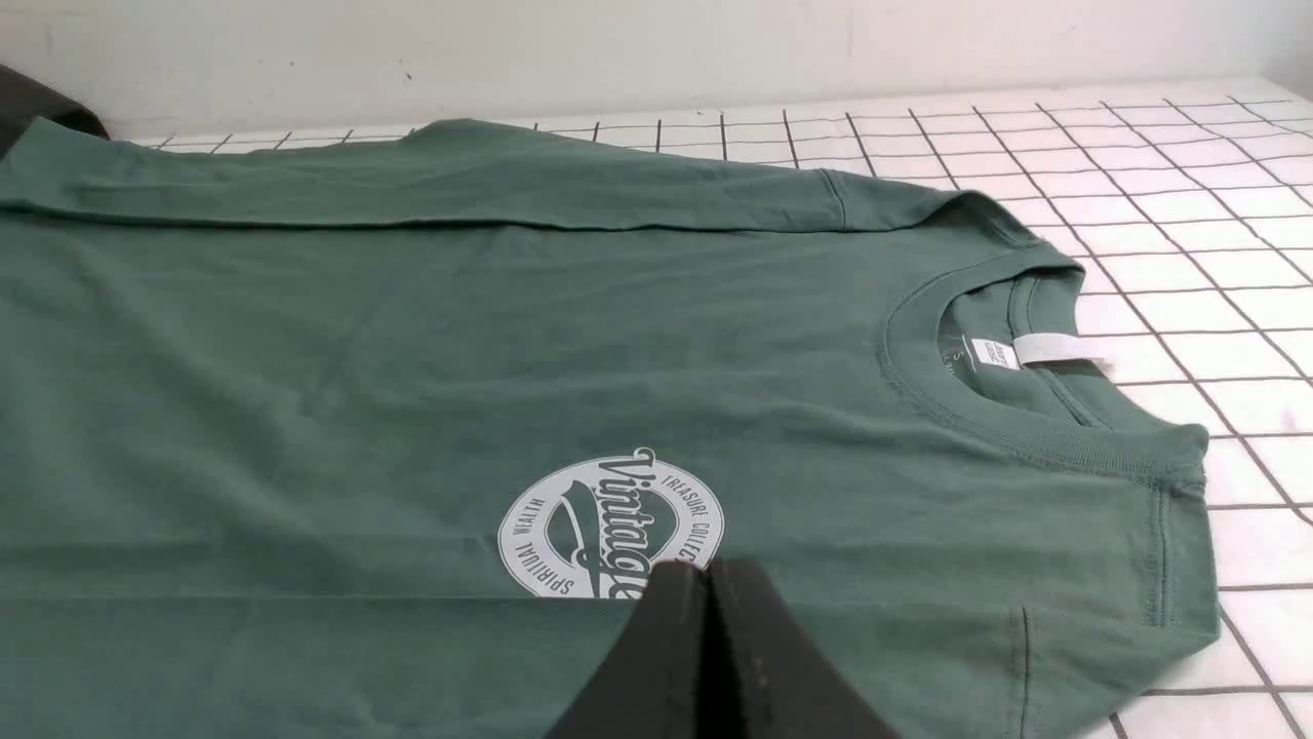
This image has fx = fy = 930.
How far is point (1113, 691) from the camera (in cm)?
26.4
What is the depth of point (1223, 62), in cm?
70.2
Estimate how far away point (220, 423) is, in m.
0.389
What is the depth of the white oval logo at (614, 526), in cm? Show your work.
Actual size ≈ 7.8 cm
Opposite edges: (512, 575), (704, 483)
Size in pixels = sqrt((704 - 512)^2 + (575 - 483)^2) = 213 px
Depth = focal length * actual size / size in pixels = 930 * 7.8 / 213 = 34.1 cm
